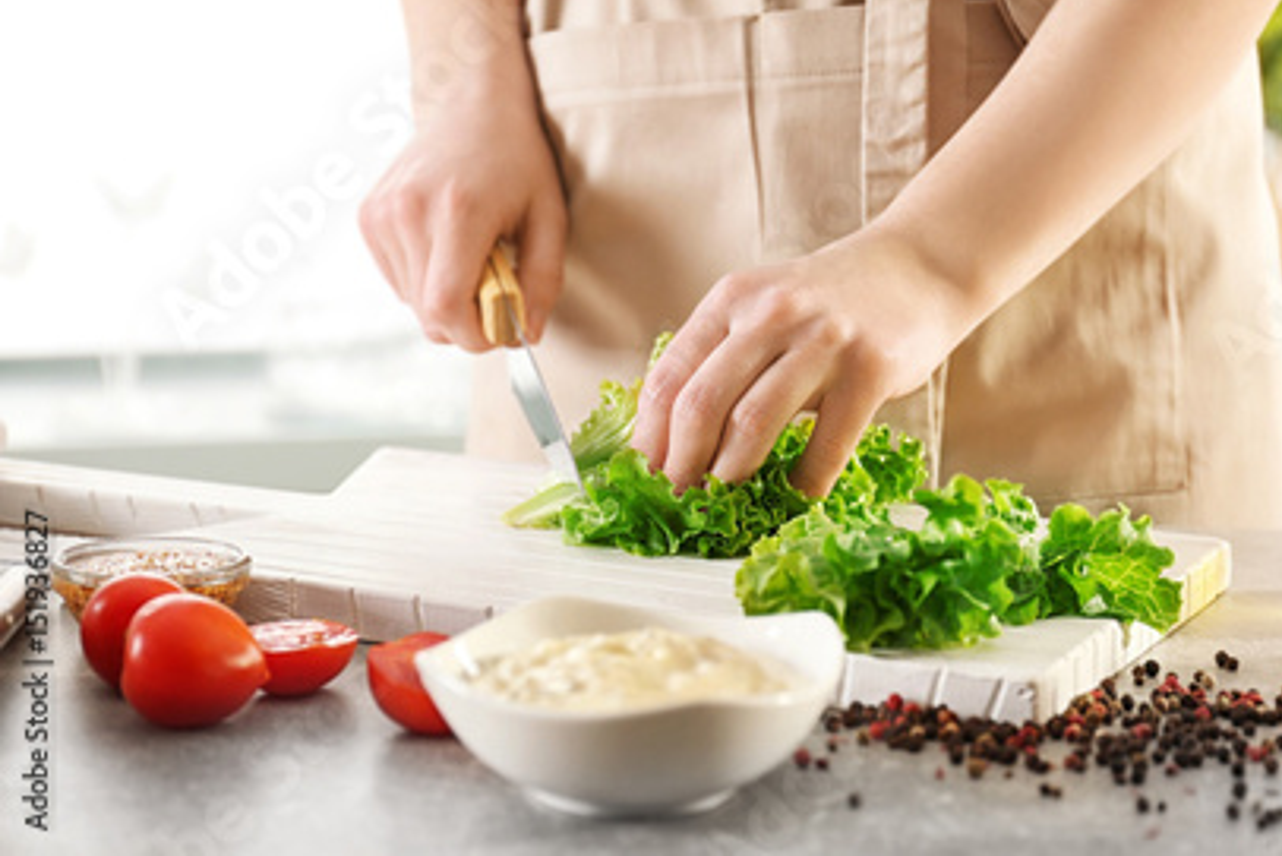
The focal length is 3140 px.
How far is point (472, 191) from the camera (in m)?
1.400
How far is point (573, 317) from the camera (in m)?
1.454
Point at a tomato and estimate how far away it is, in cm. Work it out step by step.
Position in the image: (191, 661)
Endpoints: (127, 655), (266, 671)
Span in the image = √((266 − 127)² + (671 − 655)²) = 140 px
Actual span ≈ 4.6 cm
Distance from the camera = focal length × actual span ÷ span in the image = 3140 × 4.6 ÷ 140 = 103.2 cm
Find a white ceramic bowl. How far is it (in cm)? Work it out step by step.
Position in the image: (636, 737)
Endpoints: (440, 712), (828, 702)
Span in the image = √((828 − 440)² + (712 − 702)²) = 388 px
Actual span ≈ 11.7 cm
Distance from the camera = focal length × actual span ÷ span in the image = 3140 × 11.7 ÷ 388 = 94.7 cm
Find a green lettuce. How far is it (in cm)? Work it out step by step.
Position in the image: (860, 535)
Endpoints: (513, 510), (1176, 592)
Span in the image = √((1176 − 513)² + (592 − 510)²) = 668 px
Actual span ≈ 24.5 cm
Distance from the camera = focal length × actual span ÷ span in the image = 3140 × 24.5 ÷ 668 = 115.2 cm
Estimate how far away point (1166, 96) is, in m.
1.306
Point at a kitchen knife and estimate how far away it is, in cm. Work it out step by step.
Position in the image: (519, 361)
Endpoints: (491, 254), (579, 491)
Span in the image = √((579 − 491)² + (491 − 254)²) = 253 px
Actual span ≈ 11.1 cm
Distance from the camera = focal length × actual span ÷ span in the image = 3140 × 11.1 ÷ 253 = 137.8 cm
